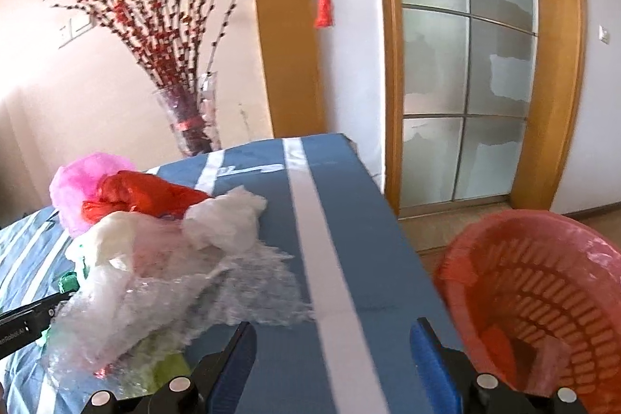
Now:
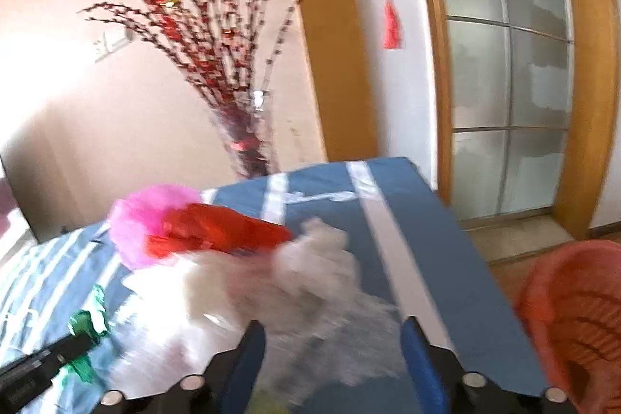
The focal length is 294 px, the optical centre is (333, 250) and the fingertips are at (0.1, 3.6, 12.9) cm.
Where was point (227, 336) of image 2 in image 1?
[122, 276]
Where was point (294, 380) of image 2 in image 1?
[188, 323]
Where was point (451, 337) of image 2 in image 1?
[351, 291]
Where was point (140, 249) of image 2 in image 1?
[79, 216]
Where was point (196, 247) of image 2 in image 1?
[123, 210]
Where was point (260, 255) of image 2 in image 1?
[180, 218]
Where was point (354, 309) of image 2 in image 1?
[247, 257]
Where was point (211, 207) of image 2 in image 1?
[139, 174]
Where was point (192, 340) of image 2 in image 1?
[95, 283]
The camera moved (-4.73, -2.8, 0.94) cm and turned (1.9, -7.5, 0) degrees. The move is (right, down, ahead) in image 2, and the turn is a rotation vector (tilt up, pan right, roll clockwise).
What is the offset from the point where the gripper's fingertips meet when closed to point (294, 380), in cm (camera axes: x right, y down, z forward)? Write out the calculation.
Same point in image 1: (188, 323)
Lens distortion: too large to triangulate
Depth ≈ 17.7 cm
Right of the camera ≈ -2.6 cm
Down from the camera ≈ 8.5 cm
Offset = (right, down, depth) - fingertips = (-2.6, 8.5, 17.7) - (0.1, 3.6, 12.9) = (-2.7, 4.9, 4.8) cm
Between the fingers? no
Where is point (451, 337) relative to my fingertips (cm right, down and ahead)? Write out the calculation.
Same point in image 1: (351, 291)
Lens distortion: too large to triangulate
Depth ≈ 20.4 cm
Right of the camera ≈ 9.0 cm
Down from the camera ≈ 6.6 cm
Offset = (right, down, depth) - fingertips = (9.0, 6.6, 20.4) - (0.1, 3.6, 12.9) = (8.9, 3.0, 7.5) cm
Between the fingers? no
